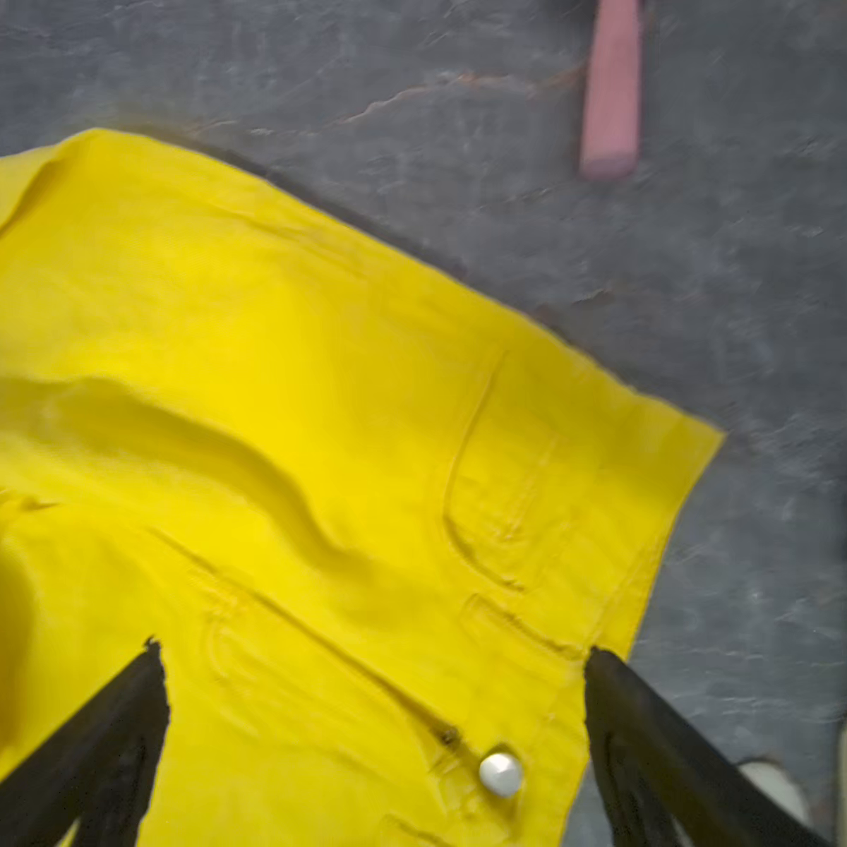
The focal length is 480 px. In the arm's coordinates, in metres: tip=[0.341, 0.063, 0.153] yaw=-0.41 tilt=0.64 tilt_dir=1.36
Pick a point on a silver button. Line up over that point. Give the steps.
Silver button: at (500, 773)
Spot straight below the gripper: (408, 568)
Offset right in the picture ≈ 0.040 m
Offset up in the picture ≈ -0.081 m
Picture right, in the arm's axes = (cos(yaw), sin(yaw)) = (cos(-0.41), sin(-0.41)) = (0.917, -0.399)
Picture up, in the arm's axes = (-sin(yaw), cos(yaw)) = (0.399, 0.917)
Move = offset right × picture right + offset up × picture up = 0.040 × (0.917, -0.399) + (-0.081) × (0.399, 0.917) = (0.004, -0.090) m
New position = tip + move = (0.341, 0.063) + (0.004, -0.090) = (0.345, -0.027) m
Distance to move = √(0.004² + (-0.090)²) = 0.090 m
Lined up already (within 0.02 m)? 0.090 ≥ 0.02, so no
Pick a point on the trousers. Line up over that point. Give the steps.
Trousers: at (203, 368)
Spot straight below the gripper: (408, 568)
Offset right in the picture ≈ -0.109 m
Offset up in the picture ≈ 0.095 m
Picture right, in the arm's axes = (cos(yaw), sin(yaw)) = (cos(-0.41), sin(-0.41)) = (0.917, -0.399)
Picture up, in the arm's axes = (-sin(yaw), cos(yaw)) = (0.399, 0.917)
Move = offset right × picture right + offset up × picture up = -0.109 × (0.917, -0.399) + 0.095 × (0.399, 0.917) = (-0.062, 0.131) m
New position = tip + move = (0.341, 0.063) + (-0.062, 0.131) = (0.279, 0.194) m
Distance to move = √((-0.062)² + 0.131²) = 0.145 m
Lined up already (within 0.02 m)? 0.145 ≥ 0.02, so no
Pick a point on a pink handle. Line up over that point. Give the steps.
Pink handle: at (613, 96)
Spot straight below the gripper: (408, 568)
Offset right in the picture ≈ 0.103 m
Offset up in the picture ≈ 0.210 m
Picture right, in the arm's axes = (cos(yaw), sin(yaw)) = (cos(-0.41), sin(-0.41)) = (0.917, -0.399)
Picture up, in the arm's axes = (-sin(yaw), cos(yaw)) = (0.399, 0.917)
Move = offset right × picture right + offset up × picture up = 0.103 × (0.917, -0.399) + 0.210 × (0.399, 0.917) = (0.178, 0.151) m
New position = tip + move = (0.341, 0.063) + (0.178, 0.151) = (0.519, 0.214) m
Distance to move = √(0.178² + 0.151²) = 0.233 m
Lined up already (within 0.02 m)? 0.233 ≥ 0.02, so no
